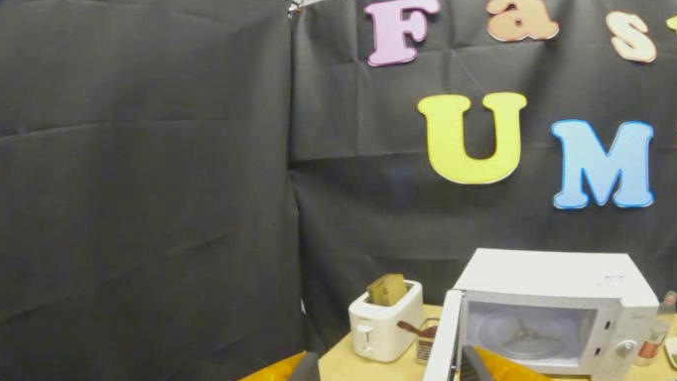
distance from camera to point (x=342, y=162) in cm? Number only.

113.8

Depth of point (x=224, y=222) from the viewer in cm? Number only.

95.1

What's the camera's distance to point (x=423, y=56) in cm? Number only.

103.1

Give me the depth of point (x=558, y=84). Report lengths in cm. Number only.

80.4

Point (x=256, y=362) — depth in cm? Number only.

93.6

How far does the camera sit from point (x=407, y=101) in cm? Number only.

105.1

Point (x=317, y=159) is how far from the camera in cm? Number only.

118.4

